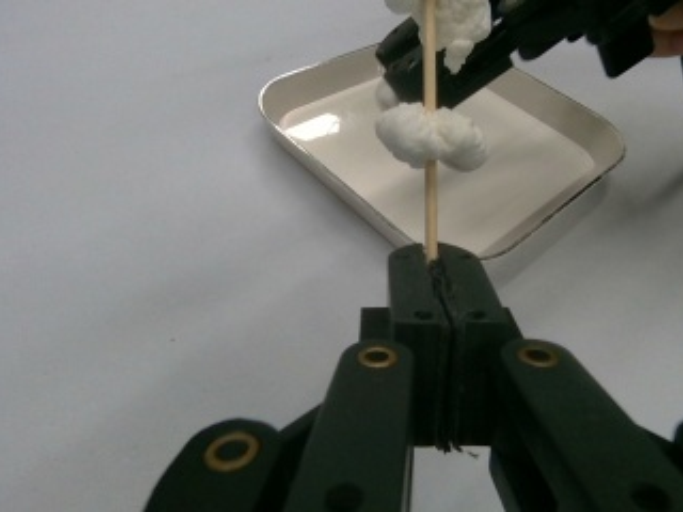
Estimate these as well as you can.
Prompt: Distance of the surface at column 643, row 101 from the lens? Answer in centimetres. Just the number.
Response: 29.0

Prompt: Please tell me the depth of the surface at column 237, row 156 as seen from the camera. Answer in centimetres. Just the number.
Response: 22.8

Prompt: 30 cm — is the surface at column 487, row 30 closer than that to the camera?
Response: yes

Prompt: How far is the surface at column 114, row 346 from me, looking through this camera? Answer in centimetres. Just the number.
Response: 16.1

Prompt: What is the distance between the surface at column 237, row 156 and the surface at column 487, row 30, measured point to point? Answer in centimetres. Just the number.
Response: 13.2

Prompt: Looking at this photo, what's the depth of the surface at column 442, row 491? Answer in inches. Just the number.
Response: 5.3

